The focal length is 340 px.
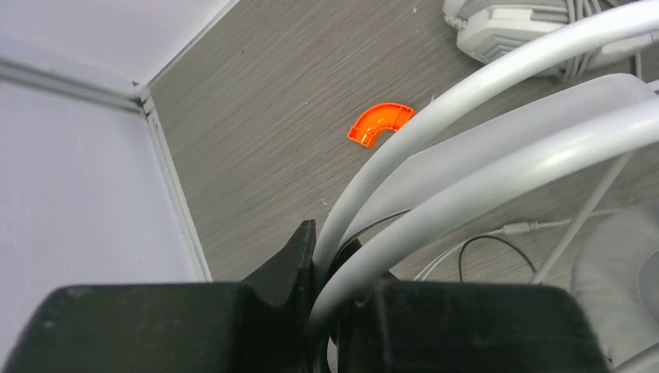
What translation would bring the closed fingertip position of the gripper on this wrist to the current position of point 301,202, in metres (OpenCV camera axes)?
(-0.037, 0.002, 0.334)

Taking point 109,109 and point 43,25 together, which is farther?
point 109,109

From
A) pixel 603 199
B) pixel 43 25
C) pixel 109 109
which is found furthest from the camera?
pixel 109 109

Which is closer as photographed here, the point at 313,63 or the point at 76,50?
the point at 313,63

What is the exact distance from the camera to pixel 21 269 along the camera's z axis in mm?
423

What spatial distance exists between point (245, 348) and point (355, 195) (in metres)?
0.067

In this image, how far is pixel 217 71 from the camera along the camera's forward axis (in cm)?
56.7

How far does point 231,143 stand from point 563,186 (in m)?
0.455

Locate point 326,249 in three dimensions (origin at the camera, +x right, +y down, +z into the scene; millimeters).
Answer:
(-1, 19, 103)

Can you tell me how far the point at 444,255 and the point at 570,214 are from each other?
0.134m

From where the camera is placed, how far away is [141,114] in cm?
69.8

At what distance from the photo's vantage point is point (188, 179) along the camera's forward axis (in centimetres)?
58.8

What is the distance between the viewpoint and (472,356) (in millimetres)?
29

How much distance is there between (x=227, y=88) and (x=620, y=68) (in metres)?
0.512

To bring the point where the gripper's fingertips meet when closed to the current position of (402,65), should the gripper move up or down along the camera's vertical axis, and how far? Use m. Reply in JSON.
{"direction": "up", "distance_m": 0.173}

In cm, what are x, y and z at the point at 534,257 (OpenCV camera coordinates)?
(21.7, 7.3, 35.2)

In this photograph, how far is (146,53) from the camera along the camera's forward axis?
0.607m

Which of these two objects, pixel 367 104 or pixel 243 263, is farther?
pixel 243 263

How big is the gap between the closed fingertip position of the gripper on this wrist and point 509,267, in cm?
29.8

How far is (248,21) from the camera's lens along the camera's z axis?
54.0 centimetres

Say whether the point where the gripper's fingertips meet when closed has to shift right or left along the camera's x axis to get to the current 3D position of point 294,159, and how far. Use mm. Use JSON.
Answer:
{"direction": "left", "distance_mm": 48}

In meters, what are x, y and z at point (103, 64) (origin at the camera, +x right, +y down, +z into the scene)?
(-0.402, -0.222, 0.592)

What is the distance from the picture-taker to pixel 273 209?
0.505 meters

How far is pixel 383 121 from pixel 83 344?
409 mm

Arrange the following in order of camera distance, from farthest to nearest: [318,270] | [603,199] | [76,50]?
1. [76,50]
2. [603,199]
3. [318,270]

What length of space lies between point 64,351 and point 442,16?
46.4 centimetres

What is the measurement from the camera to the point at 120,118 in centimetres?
66.5
